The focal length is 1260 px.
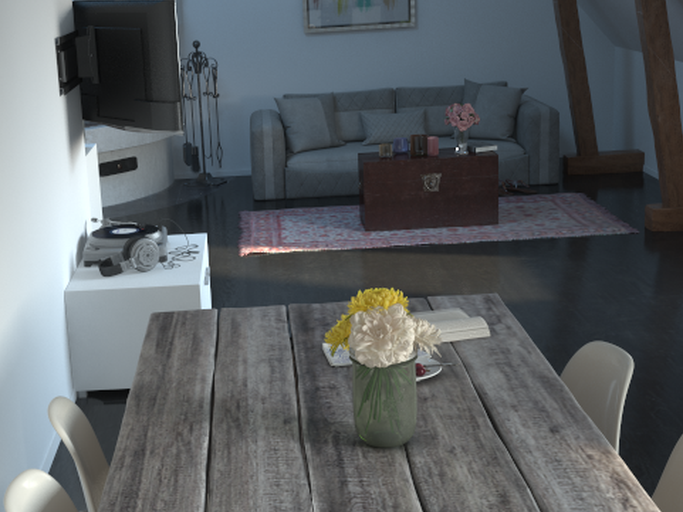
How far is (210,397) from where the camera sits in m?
3.27

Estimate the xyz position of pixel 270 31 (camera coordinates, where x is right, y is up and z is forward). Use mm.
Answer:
(-627, 1958, 11060)

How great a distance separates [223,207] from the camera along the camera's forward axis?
9879 mm

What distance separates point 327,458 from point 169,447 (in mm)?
381

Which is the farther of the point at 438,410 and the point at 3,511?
the point at 3,511

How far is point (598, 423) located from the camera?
11.5 ft

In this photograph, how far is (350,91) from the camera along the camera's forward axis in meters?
11.2

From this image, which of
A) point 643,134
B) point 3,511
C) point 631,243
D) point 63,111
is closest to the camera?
point 3,511

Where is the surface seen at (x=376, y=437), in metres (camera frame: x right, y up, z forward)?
(0.08, -0.41, 2.86)

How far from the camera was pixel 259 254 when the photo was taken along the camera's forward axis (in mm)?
8263

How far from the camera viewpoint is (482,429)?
9.84 ft

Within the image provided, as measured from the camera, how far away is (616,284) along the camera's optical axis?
722 centimetres

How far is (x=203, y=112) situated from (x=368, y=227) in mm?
2968

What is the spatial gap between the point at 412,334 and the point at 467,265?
504 cm

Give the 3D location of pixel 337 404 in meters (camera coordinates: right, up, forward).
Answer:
(-0.01, -0.38, 3.18)

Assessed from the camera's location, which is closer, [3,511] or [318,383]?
[318,383]

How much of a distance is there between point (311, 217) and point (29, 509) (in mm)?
6738

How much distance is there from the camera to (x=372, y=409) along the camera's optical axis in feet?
9.33

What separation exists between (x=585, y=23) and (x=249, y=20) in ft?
9.57

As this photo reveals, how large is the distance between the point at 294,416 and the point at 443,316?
34.3 inches

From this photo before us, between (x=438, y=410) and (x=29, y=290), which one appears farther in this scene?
(x=29, y=290)

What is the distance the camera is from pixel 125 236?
236 inches

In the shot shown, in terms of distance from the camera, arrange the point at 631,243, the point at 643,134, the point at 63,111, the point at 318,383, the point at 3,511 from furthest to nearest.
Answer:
the point at 643,134 → the point at 631,243 → the point at 63,111 → the point at 3,511 → the point at 318,383
